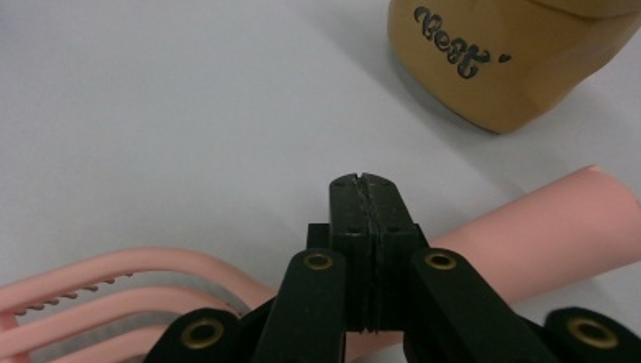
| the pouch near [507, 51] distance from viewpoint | 11 centimeters |
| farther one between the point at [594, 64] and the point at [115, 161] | the point at [115, 161] |
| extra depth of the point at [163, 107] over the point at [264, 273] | 3 centimeters |
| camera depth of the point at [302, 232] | 13 centimeters |
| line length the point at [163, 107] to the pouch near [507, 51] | 13 centimeters |
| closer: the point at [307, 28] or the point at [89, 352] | the point at [89, 352] |
